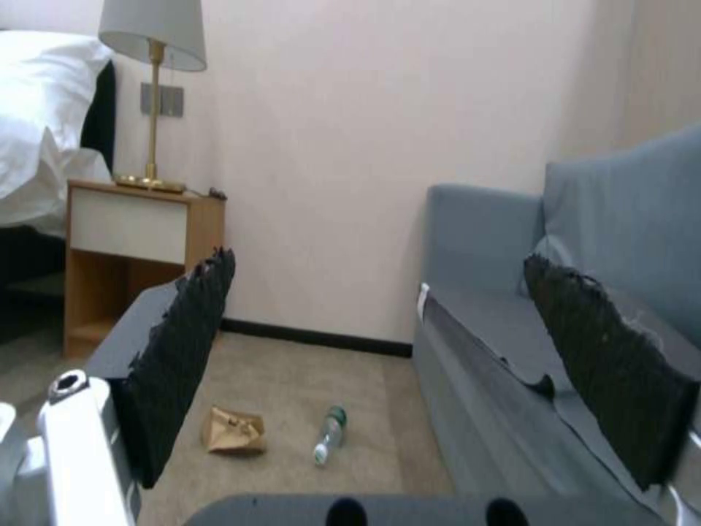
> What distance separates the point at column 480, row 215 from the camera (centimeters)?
135.5 centimeters
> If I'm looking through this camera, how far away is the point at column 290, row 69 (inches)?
57.5 inches
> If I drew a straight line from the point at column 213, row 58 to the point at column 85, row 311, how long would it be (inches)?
34.2 inches
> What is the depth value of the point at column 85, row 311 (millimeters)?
1189 millimeters
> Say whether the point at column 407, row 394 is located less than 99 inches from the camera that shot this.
Yep
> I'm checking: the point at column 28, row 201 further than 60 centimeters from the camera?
Yep
